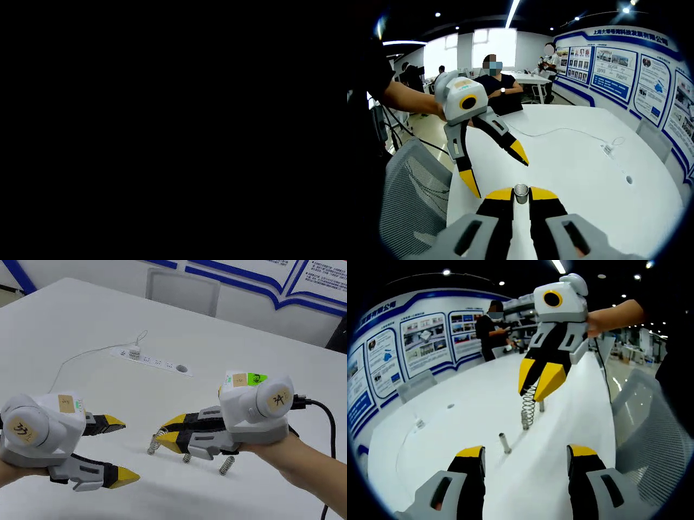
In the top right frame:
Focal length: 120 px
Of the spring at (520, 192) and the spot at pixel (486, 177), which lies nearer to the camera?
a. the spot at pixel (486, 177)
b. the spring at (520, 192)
b
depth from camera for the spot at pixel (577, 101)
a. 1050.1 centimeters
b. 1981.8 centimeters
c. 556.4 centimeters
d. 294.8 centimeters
d
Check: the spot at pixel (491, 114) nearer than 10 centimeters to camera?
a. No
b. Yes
a
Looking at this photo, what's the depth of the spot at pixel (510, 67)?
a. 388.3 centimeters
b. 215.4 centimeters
a
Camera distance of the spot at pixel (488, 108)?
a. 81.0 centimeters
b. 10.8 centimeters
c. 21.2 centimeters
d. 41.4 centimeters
c
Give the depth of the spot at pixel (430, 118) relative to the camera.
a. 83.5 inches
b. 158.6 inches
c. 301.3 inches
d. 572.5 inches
a
